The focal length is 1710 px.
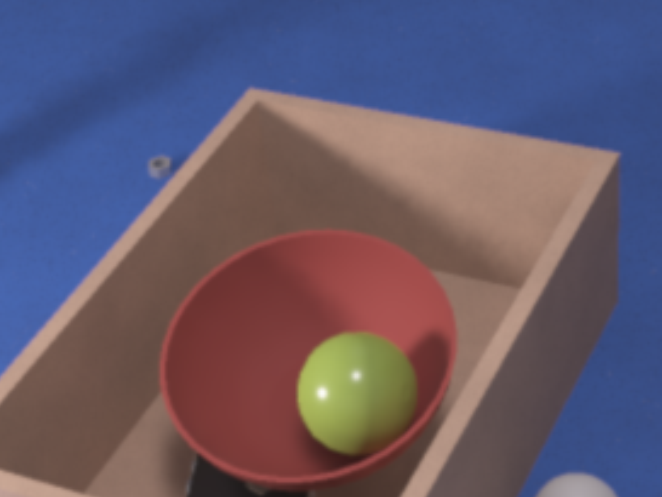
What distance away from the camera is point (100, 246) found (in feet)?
4.084

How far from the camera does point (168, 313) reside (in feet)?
3.603

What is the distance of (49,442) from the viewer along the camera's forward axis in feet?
3.266

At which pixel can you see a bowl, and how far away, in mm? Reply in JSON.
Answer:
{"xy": [270, 338], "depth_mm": 1032}

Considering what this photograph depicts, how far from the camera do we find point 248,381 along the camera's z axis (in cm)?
102.1

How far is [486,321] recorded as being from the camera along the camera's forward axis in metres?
1.132

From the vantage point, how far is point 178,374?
0.986 metres

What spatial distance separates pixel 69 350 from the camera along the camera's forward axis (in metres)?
0.996

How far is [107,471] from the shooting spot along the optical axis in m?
1.056
